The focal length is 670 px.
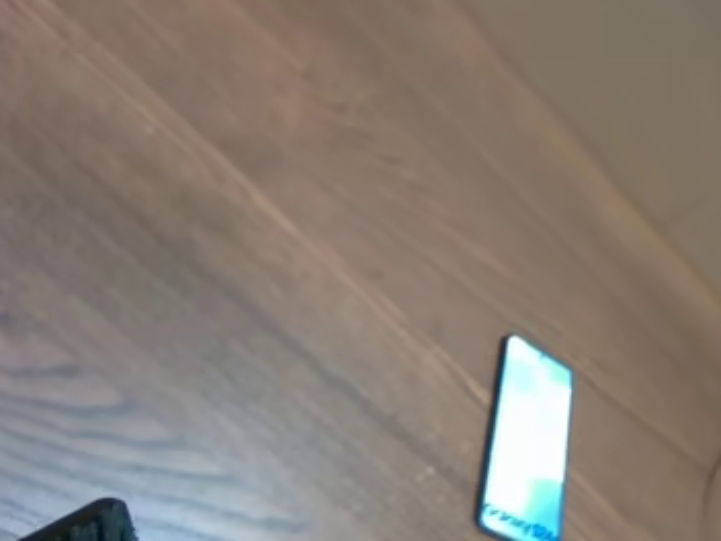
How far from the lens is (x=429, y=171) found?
0.557 metres

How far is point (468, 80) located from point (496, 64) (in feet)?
0.214

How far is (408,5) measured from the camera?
639 millimetres

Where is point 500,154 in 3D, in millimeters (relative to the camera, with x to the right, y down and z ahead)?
(135, -110, 628)

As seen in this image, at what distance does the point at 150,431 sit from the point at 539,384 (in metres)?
0.297

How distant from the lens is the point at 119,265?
1.243 ft

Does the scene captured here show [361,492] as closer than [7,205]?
No

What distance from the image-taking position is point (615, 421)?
562 mm

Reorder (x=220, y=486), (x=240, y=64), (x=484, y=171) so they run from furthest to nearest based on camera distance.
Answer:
(x=484, y=171), (x=240, y=64), (x=220, y=486)

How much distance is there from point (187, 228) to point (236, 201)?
0.130 feet

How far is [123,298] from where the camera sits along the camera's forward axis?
372 millimetres

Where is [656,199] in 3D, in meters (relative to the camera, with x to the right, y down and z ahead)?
(0.345, -0.083, 0.738)

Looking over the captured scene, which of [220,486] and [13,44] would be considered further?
[13,44]

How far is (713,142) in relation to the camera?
67.0 centimetres

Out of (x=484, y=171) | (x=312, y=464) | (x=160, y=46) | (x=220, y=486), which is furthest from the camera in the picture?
(x=484, y=171)

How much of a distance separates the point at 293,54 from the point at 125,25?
0.122 m

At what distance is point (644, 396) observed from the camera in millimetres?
602

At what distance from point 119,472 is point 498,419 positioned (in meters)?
0.261

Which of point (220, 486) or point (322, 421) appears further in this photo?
point (322, 421)

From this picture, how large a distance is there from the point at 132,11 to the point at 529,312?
1.194ft

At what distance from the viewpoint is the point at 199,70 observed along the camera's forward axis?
0.464 m

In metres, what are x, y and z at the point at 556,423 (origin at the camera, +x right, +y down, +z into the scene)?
(0.155, 0.121, 0.507)

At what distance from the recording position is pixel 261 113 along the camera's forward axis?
1.574ft
